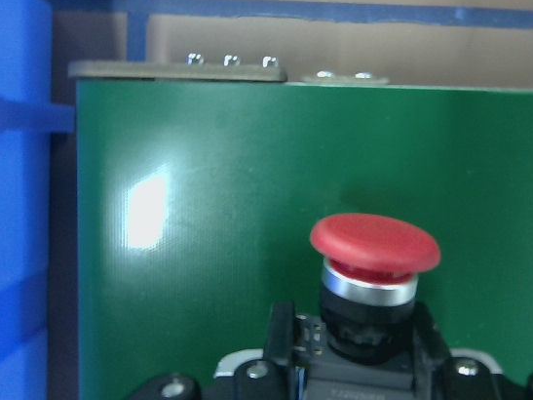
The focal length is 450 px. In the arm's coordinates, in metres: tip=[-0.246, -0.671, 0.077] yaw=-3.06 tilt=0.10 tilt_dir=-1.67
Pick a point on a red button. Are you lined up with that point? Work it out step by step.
Red button: at (373, 248)
Going straight down, the gripper lands at: (345, 319)
Gap right in the image ≈ 0.005 m
Gap up in the image ≈ 0.035 m
Image right, in the arm's axes = (cos(yaw), sin(yaw)) = (cos(-3.06), sin(-3.06)) = (-0.997, -0.082)
Image up, in the arm's axes = (-sin(yaw), cos(yaw)) = (0.082, -0.997)
Move = gap right * image right + gap up * image up = 0.005 * (-0.997, -0.082) + 0.035 * (0.082, -0.997) = (-0.002, -0.035) m
Goal = tip + move = (-0.246, -0.671) + (-0.002, -0.035) = (-0.248, -0.706) m
Distance to move = sqrt((-0.002)^2 + (-0.035)^2) = 0.035 m
Lined up (within 0.02 m)? 0.035 >= 0.02, so no
